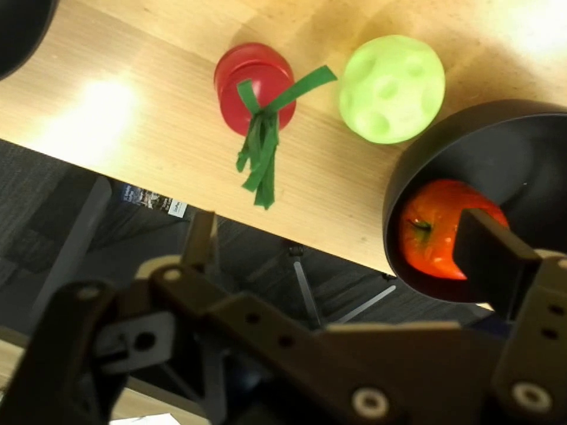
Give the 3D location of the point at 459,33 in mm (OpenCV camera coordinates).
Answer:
(115, -117, 288)

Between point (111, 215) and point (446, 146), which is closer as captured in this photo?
point (446, 146)

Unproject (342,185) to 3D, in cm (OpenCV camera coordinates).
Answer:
(4.9, -2.2, 36.1)

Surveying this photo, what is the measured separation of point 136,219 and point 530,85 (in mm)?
1374

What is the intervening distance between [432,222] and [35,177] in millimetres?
1405

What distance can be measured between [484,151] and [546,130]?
0.043 metres

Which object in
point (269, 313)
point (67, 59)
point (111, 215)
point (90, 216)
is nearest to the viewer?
point (269, 313)

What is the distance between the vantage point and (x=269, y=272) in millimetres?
1665

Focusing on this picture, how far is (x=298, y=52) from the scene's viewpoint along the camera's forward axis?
292 millimetres

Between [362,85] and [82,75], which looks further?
[82,75]

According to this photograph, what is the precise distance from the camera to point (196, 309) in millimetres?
96

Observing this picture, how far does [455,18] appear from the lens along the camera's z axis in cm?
28.2

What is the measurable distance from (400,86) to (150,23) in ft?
0.534

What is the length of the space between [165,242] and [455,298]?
1203 mm

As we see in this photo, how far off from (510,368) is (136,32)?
0.285 m

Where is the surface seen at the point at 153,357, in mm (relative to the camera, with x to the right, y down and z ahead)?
(-32, 36, 106)

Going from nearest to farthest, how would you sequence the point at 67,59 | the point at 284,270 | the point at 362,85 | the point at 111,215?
1. the point at 362,85
2. the point at 67,59
3. the point at 111,215
4. the point at 284,270

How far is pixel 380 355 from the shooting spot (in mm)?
87

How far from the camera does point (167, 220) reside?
1.501 m

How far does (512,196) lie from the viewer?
14.47 inches

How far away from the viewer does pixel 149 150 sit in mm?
335

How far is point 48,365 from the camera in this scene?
0.260ft

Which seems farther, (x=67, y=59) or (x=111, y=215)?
(x=111, y=215)
